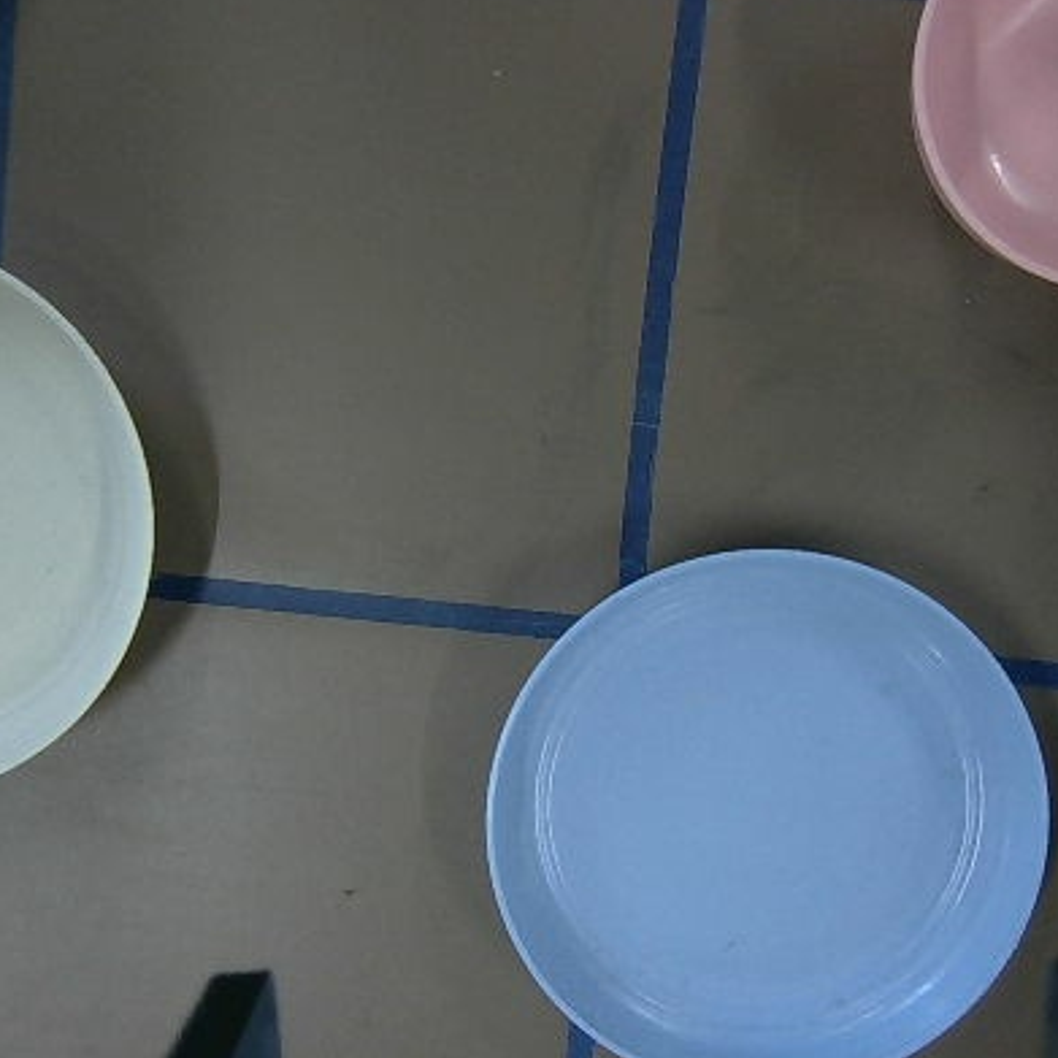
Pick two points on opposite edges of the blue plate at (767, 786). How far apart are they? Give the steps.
Physical span ≈ 19.9 cm
Opposite edges: (488, 822), (1048, 822)
Span in pixels = 1048 − 488 = 560 px
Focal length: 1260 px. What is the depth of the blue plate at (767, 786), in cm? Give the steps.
Distance = focal length × physical span / span in pixels = 1260 × 19.9 / 560 = 44.8 cm
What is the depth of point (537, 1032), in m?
0.482
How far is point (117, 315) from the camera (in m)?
0.458
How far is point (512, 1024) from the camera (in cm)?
48.2
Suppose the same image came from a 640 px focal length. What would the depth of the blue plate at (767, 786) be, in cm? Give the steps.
Distance = focal length × physical span / span in pixels = 640 × 19.9 / 560 = 22.7 cm
